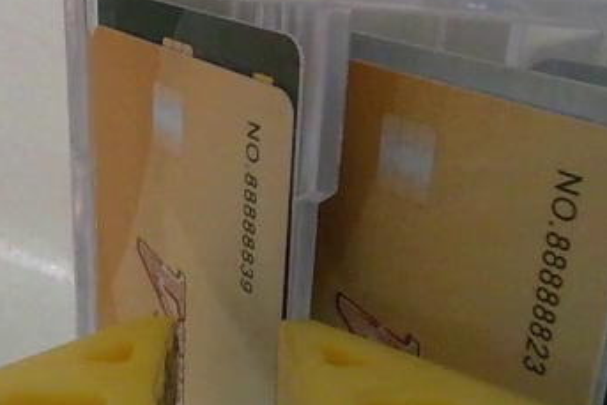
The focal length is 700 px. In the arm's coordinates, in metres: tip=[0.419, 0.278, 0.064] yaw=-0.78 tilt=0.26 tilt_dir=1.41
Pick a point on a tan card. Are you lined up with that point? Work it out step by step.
Tan card: pixel (462, 206)
Going straight down, the gripper lands at: (232, 332)
Error right in the picture ≈ 0.029 m
Error up in the picture ≈ 0.022 m
Picture right, in the arm's axes = (cos(yaw), sin(yaw)) = (cos(-0.78), sin(-0.78)) = (0.711, -0.703)
Picture up, in the arm's axes = (-sin(yaw), cos(yaw)) = (0.703, 0.711)
Move = error right * picture right + error up * picture up = 0.029 * (0.711, -0.703) + 0.022 * (0.703, 0.711) = (0.036, -0.005) m
New position = tip + move = (0.419, 0.278) + (0.036, -0.005) = (0.455, 0.273) m
Length of the move = sqrt(0.036^2 + (-0.005)^2) = 0.036 m
Lined up (within 0.02 m)? 0.036 >= 0.02, so no
